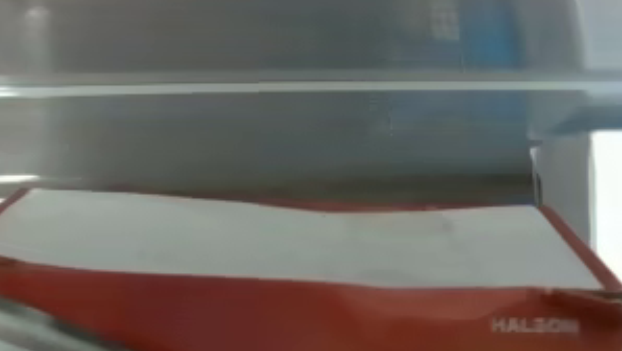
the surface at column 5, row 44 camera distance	6.1 in.
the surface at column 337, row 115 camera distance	6.6 in.
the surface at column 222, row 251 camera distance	2.6 in.
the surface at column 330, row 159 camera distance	6.5 in.
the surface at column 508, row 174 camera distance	6.8 in.
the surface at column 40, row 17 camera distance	6.2 in.
